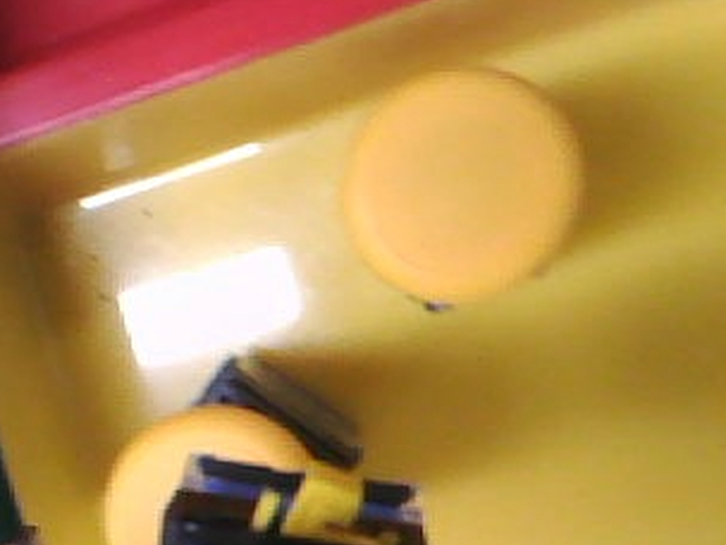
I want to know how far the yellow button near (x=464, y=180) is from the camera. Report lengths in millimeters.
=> Approximately 188 millimeters.
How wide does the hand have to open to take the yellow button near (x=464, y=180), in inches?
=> Approximately 1.5 inches.
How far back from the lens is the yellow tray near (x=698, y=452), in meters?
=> Approximately 0.257 meters.
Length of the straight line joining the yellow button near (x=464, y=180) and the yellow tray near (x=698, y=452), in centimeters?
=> Approximately 10.6 centimeters.
